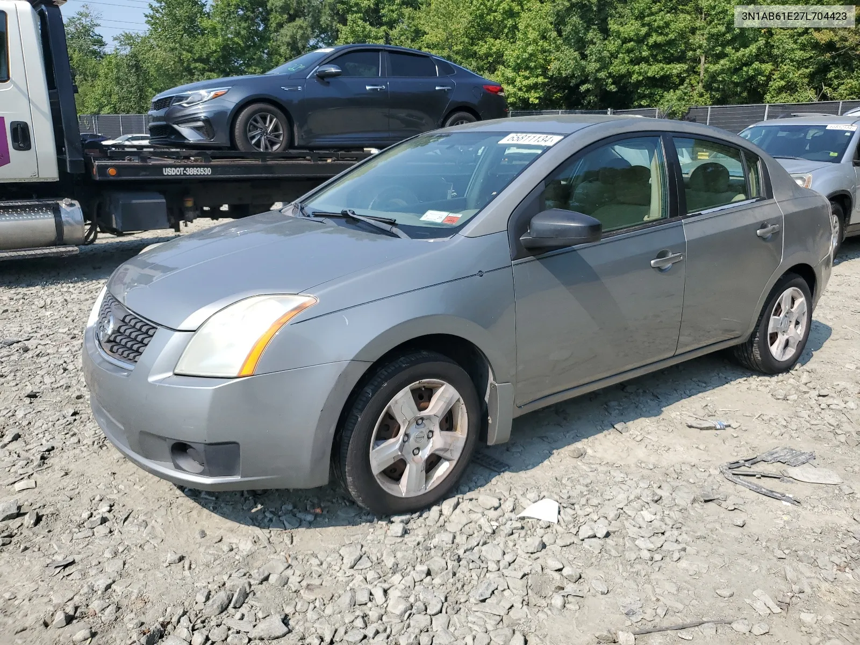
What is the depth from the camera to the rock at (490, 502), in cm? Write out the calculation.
Edge pixels: (477, 500), (501, 504)
Physical size parallel to the image plane ~ 10.9 cm
Apparent size = sqrt((501 - 477)**2 + (504 - 500)**2) = 24 px
Focal length ~ 760 px
Distance = focal length * physical size / apparent size = 760 * 10.9 / 24 = 345.2 cm
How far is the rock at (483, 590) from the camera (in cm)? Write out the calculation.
Edge pixels: (493, 579), (472, 601)
Physical size parallel to the image plane ~ 11.3 cm
Apparent size = sqrt((493 - 472)**2 + (601 - 579)**2) = 30 px
Distance = focal length * physical size / apparent size = 760 * 11.3 / 30 = 286.3 cm
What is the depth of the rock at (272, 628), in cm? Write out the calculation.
Edge pixels: (250, 636), (282, 619)
Physical size parallel to the image plane ~ 12.1 cm
Apparent size = sqrt((282 - 250)**2 + (636 - 619)**2) = 36 px
Distance = focal length * physical size / apparent size = 760 * 12.1 / 36 = 255.4 cm
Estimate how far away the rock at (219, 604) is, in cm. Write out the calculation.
Edge pixels: (206, 615), (230, 592)
Physical size parallel to the image plane ~ 11.9 cm
Apparent size = sqrt((230 - 206)**2 + (615 - 592)**2) = 33 px
Distance = focal length * physical size / apparent size = 760 * 11.9 / 33 = 274.1 cm
